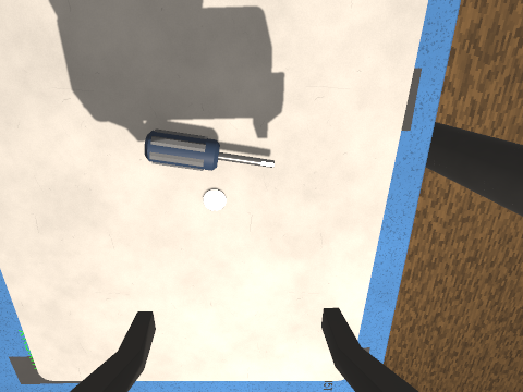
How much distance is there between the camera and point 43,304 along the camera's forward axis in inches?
11.02

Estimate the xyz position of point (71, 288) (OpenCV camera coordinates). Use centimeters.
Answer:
(-18.4, 8.9, 27.5)

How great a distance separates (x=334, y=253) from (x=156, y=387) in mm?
257

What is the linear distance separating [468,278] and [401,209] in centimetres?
156.2

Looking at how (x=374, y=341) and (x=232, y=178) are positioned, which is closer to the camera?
(x=232, y=178)

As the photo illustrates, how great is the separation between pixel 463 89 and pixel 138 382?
1.36 m

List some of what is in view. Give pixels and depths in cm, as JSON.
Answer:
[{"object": "coin", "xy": [213, 199], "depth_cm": 25.1}, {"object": "screwdriver", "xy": [191, 152], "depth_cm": 21.2}]

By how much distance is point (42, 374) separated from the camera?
31.6 cm

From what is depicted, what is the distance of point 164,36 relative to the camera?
203 mm

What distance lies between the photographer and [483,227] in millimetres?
1429

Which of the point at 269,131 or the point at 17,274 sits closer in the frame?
the point at 269,131

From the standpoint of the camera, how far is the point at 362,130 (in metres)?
0.24

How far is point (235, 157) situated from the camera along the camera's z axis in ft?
0.74

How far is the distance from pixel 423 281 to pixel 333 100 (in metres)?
1.55

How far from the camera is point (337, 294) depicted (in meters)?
0.30

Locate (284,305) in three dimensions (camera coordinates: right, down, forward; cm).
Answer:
(2.1, 10.8, 30.4)

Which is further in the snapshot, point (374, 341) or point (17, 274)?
point (374, 341)

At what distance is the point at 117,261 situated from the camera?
268mm
